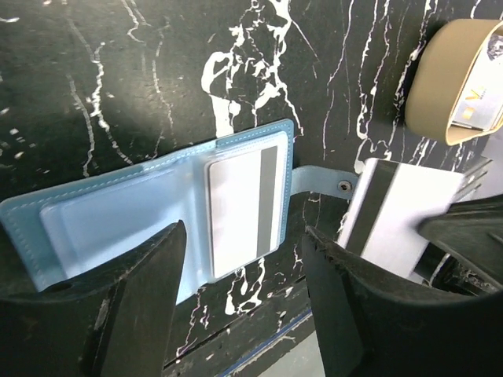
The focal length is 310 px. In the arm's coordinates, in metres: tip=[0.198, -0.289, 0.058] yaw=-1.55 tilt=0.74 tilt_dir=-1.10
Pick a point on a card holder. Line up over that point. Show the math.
Card holder: pixel (225, 184)
Spot straight below the gripper: (203, 198)
Gap right in the image ≈ 0.014 m
Gap up in the image ≈ 0.004 m
Image right, in the arm's axes = (cos(yaw), sin(yaw)) = (cos(-1.55), sin(-1.55)) = (0.021, -1.000)
Image up, in the arm's axes = (-sin(yaw), cos(yaw)) = (1.000, 0.021)
Move = gap right × image right + gap up × image up = 0.014 × (0.021, -1.000) + 0.004 × (1.000, 0.021) = (0.004, -0.014) m
Target = tip + move = (0.198, -0.289) + (0.004, -0.014) = (0.202, -0.303) m
Distance to move = √(0.004² + (-0.014)²) = 0.015 m
Lined up already (within 0.02 m)? 0.015 < 0.02, so yes
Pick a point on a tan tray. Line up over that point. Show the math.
Tan tray: pixel (449, 56)
Spot straight below the gripper: (203, 198)
Gap right in the image ≈ 0.214 m
Gap up in the image ≈ 0.056 m
Image right, in the arm's axes = (cos(yaw), sin(yaw)) = (cos(-1.55), sin(-1.55)) = (0.021, -1.000)
Image up, in the arm's axes = (-sin(yaw), cos(yaw)) = (1.000, 0.021)
Move = gap right × image right + gap up × image up = 0.214 × (0.021, -1.000) + 0.056 × (1.000, 0.021) = (0.060, -0.213) m
Target = tip + move = (0.198, -0.289) + (0.060, -0.213) = (0.258, -0.502) m
Distance to move = √(0.060² + (-0.213)²) = 0.221 m
Lined up already (within 0.02 m)? 0.221 ≥ 0.02, so no
